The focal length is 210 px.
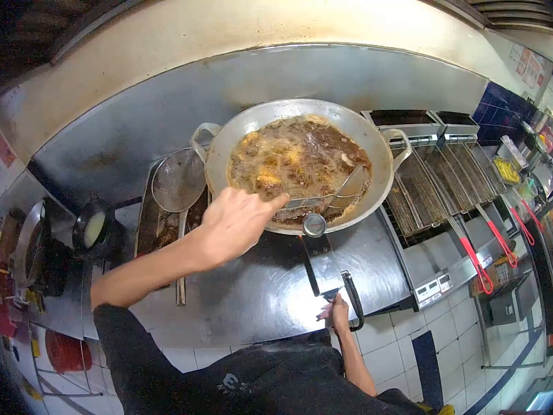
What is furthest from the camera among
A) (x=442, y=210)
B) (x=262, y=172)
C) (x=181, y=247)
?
(x=442, y=210)

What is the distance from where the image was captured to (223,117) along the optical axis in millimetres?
767

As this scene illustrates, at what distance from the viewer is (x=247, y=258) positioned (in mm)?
786

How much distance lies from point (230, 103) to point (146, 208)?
570mm

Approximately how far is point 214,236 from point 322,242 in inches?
19.27

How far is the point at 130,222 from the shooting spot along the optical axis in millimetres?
933

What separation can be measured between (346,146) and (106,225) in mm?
1019

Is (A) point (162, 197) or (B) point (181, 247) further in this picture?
(A) point (162, 197)

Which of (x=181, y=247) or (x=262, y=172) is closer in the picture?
(x=181, y=247)

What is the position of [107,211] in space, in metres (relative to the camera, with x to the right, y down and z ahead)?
(-0.721, 0.017, 0.696)

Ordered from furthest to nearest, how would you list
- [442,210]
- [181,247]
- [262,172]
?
[442,210] > [262,172] > [181,247]

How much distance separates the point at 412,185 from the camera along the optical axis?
79.2 cm

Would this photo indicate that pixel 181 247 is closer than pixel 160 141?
Yes

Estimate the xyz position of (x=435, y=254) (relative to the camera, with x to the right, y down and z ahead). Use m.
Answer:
(0.688, 0.207, 0.725)

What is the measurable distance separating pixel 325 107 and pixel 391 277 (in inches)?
27.40

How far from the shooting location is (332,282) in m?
0.631

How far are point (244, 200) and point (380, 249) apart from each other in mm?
660

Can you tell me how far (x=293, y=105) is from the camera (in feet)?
2.549

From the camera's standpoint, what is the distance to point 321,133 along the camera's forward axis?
741 millimetres

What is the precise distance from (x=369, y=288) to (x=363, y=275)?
2.07 inches

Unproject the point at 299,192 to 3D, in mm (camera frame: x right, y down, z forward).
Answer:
(64, -42, 607)

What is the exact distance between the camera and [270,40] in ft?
1.857

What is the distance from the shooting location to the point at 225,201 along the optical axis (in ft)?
0.877
